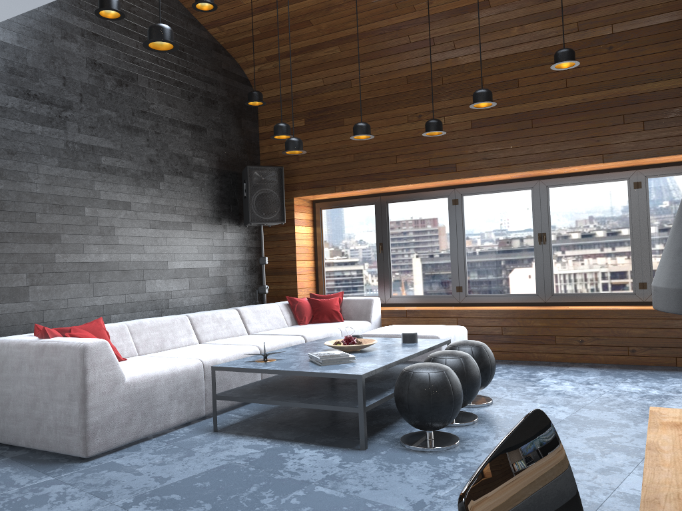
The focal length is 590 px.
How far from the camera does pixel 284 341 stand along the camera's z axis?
16.9ft

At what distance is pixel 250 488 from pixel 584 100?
4901 mm

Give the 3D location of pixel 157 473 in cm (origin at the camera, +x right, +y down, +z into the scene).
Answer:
(-97, 116, 312)

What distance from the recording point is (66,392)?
3.42 meters

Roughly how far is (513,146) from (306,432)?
12.7ft

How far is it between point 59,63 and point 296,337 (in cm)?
320

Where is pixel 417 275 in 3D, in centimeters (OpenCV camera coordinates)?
(93, 26, 719)

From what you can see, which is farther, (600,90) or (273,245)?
(273,245)

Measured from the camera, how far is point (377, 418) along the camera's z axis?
4.05 m

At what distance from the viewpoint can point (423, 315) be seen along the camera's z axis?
21.8ft

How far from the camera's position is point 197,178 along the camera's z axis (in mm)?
6679

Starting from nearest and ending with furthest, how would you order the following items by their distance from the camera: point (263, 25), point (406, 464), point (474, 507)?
point (474, 507)
point (406, 464)
point (263, 25)

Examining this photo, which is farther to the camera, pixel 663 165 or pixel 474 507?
pixel 663 165

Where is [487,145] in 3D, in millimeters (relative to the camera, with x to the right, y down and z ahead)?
(1566, -1162, 6299)

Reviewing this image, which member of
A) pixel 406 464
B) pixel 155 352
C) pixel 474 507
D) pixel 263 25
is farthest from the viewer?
pixel 263 25

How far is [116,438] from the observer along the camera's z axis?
139 inches

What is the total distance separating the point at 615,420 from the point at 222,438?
2.49 metres

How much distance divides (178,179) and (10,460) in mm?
3584

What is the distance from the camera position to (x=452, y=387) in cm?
334

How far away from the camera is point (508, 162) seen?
620 cm

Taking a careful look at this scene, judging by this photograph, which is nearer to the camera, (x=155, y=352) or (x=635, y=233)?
(x=155, y=352)

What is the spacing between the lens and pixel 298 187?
746 cm

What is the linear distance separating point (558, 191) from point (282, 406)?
3855 mm
